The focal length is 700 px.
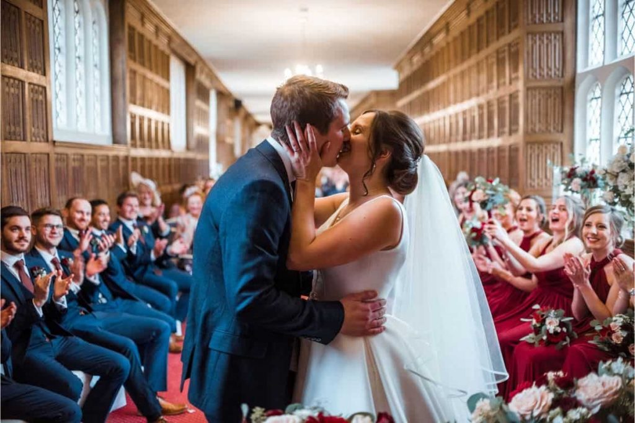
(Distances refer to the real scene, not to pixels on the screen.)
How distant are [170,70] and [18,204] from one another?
748 centimetres

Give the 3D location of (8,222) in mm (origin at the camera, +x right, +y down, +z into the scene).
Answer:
(-1554, 56, 3527)

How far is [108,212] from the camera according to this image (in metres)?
5.24

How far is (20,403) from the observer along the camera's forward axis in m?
2.99

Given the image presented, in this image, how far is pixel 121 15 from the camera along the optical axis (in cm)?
773

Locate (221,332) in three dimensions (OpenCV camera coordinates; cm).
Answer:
(-29, 37, 213)

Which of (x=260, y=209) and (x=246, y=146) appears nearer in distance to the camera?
(x=260, y=209)

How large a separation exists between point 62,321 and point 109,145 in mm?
3751

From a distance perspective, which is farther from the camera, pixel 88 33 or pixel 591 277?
pixel 88 33

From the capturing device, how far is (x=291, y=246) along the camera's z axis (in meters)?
2.11

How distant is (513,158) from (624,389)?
5.04 meters

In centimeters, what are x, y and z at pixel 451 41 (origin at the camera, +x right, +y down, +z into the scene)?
(179, -228, 938)

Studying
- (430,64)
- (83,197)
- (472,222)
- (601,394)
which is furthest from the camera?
(430,64)

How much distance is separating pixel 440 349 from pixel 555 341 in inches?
52.0

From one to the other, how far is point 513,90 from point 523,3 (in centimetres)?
82

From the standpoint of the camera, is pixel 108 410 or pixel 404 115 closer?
pixel 404 115

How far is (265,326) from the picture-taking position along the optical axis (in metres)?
2.06

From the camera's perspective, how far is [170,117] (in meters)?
10.8

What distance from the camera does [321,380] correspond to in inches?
88.7

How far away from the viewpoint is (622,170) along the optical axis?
3273 millimetres

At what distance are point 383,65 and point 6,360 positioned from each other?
12.8m

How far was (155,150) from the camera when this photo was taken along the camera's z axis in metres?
9.66

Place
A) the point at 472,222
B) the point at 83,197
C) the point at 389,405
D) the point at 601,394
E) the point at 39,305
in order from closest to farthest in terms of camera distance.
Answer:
the point at 601,394 < the point at 389,405 < the point at 39,305 < the point at 472,222 < the point at 83,197
